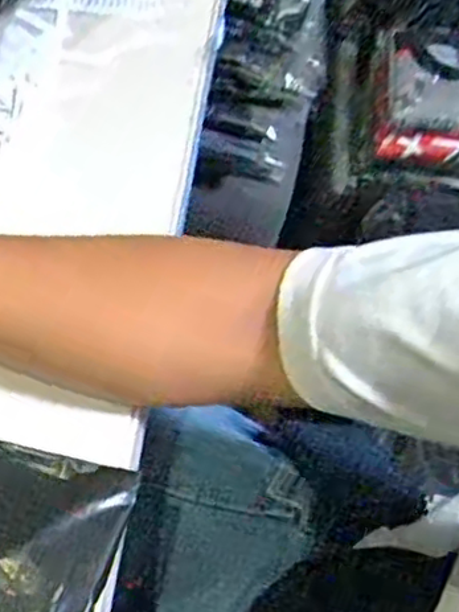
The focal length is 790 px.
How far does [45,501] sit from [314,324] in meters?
0.163

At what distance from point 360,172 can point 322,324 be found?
797 millimetres

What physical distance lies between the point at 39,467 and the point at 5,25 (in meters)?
0.347

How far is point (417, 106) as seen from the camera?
3.544 feet

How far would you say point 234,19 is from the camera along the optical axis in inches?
33.25

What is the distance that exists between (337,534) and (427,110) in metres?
0.690

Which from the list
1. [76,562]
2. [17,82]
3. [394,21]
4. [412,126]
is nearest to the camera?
[76,562]

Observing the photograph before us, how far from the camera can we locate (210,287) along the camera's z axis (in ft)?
1.324

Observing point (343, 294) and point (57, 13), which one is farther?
point (57, 13)

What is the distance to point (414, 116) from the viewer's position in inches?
42.66

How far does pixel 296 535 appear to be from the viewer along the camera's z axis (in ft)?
1.835

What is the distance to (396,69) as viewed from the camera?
1.093 m

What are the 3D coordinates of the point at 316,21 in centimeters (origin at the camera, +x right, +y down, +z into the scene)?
(9.0, -30.1, 89.3)

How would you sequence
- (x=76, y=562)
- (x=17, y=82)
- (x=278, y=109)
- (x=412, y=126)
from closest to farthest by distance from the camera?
1. (x=76, y=562)
2. (x=17, y=82)
3. (x=278, y=109)
4. (x=412, y=126)

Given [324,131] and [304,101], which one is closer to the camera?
[304,101]

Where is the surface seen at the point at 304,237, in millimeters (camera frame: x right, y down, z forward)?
(109, -100, 1216)

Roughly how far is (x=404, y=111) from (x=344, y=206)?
15.7 centimetres

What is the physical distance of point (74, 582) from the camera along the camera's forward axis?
1.220 feet

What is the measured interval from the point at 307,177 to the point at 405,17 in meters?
0.371

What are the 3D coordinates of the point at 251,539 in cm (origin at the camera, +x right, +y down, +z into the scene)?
(1.6, 16.9, 56.1)

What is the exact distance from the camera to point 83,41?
0.586 meters

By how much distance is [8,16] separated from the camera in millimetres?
587

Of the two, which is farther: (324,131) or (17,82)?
(324,131)
